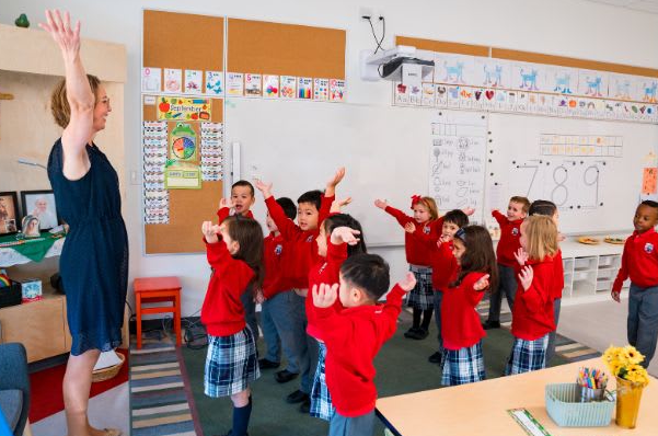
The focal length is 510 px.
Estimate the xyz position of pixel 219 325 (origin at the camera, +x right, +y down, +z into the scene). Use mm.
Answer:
(-465, 458, 2177)

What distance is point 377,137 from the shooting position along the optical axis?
4.54 meters

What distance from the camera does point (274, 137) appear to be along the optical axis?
418 cm

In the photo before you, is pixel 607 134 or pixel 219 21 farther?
pixel 607 134

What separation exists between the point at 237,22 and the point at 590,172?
4.05 meters

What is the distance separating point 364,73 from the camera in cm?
439

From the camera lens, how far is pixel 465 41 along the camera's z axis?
476cm

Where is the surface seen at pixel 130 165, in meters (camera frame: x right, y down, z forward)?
(-1.50, -0.40, 3.87)

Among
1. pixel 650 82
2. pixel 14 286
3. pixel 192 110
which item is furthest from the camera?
pixel 650 82

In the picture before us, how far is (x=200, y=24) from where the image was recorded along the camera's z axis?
390 cm

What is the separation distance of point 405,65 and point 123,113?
2135 millimetres

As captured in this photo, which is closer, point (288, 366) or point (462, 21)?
point (288, 366)

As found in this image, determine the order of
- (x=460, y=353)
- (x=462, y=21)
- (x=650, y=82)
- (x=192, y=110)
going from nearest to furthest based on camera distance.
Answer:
(x=460, y=353), (x=192, y=110), (x=462, y=21), (x=650, y=82)

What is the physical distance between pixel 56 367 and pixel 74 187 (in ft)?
6.00

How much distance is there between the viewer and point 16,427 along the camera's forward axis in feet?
5.59

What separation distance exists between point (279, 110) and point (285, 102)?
0.08 meters

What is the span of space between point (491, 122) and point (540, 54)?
3.05 feet

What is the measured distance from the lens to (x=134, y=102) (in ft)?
12.5

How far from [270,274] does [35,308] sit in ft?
4.83

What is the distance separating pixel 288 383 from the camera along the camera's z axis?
306cm

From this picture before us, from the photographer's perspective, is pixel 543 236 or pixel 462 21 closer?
pixel 543 236

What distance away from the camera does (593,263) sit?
5.11 m

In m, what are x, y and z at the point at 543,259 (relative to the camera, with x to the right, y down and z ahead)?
(1.10, 0.21, 2.59)
